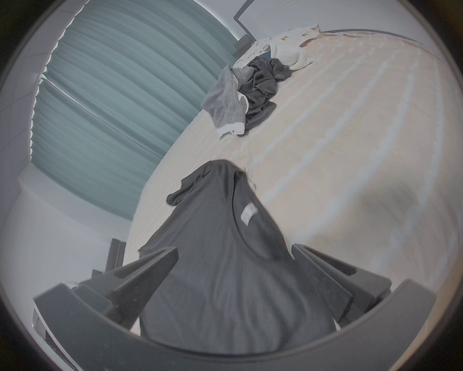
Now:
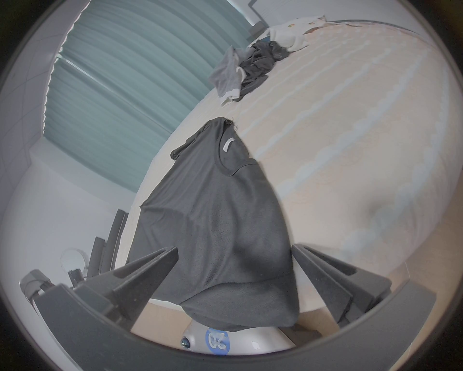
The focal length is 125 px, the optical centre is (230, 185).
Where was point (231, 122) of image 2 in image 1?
[243, 173]
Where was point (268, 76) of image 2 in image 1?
[275, 103]
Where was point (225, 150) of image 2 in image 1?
[245, 222]
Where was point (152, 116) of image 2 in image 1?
[140, 141]
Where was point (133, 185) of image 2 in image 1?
[126, 212]
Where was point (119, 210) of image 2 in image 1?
[113, 239]
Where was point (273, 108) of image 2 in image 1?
[303, 164]
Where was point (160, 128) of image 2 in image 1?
[149, 153]
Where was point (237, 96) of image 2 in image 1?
[242, 132]
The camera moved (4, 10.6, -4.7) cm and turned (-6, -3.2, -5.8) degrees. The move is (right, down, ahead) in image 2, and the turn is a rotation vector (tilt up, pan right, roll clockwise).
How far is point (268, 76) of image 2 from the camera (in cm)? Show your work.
Same point in image 1: (275, 103)
Lens distortion: too large to triangulate
Depth by eye ≈ 30.5 cm
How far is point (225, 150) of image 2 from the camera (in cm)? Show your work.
Same point in image 1: (245, 222)
Lens distortion: small
Corrected for the turn = (245, 222) rotated by (6, 3.2, 5.8) degrees = (249, 210)
Shift in y = 210 − 150 = 60 px
Pixels from centre = 210 − 185 = 25 px
Depth = (focal length × move down − pixels from centre × move ahead) / shift = (125 × 10.6 − 25 × (-4.7)) / 60 = (1325 − (-117.5)) / 60 = 1442.5 / 60 = 24.0 cm
